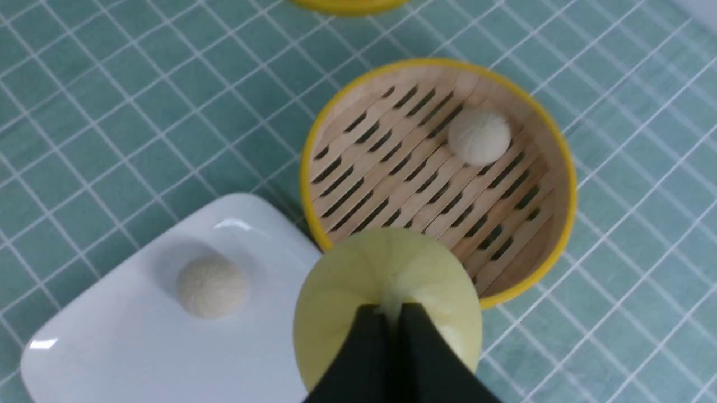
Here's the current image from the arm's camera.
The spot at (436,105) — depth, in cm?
46.8cm
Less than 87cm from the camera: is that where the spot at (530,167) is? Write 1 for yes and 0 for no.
1
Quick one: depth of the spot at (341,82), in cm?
50.0cm
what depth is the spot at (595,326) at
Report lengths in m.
0.440m
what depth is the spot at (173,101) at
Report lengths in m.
0.483m
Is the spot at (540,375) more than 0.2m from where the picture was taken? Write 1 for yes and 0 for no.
1
